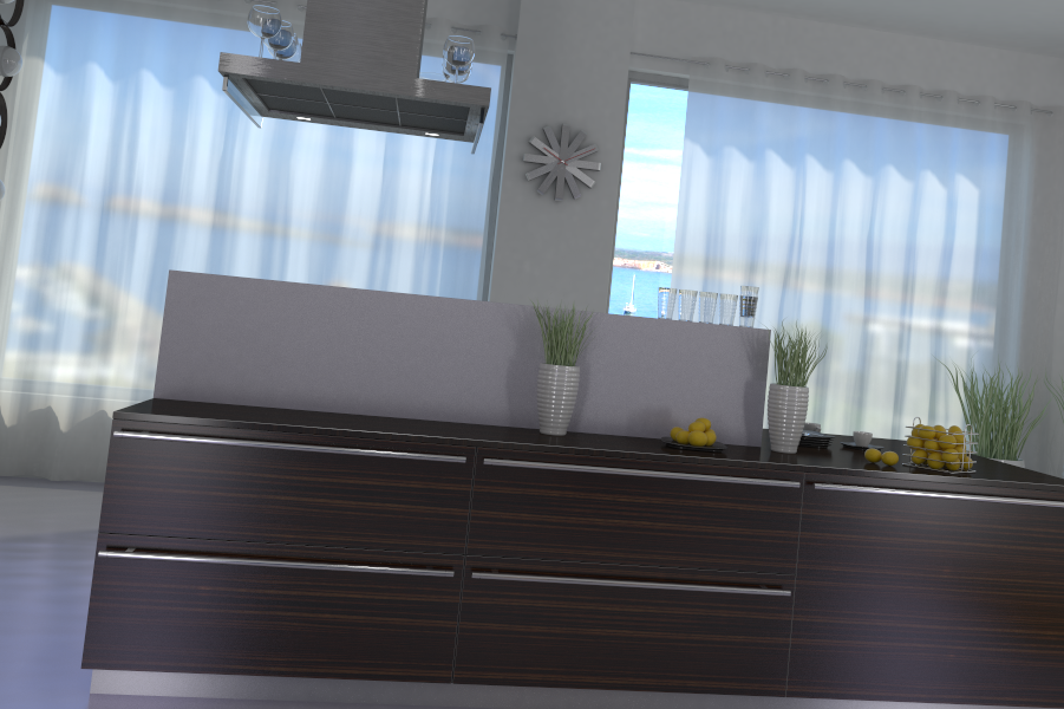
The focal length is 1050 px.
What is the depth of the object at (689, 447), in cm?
372.0
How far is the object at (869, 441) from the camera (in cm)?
430.5
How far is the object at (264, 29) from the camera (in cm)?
396.6
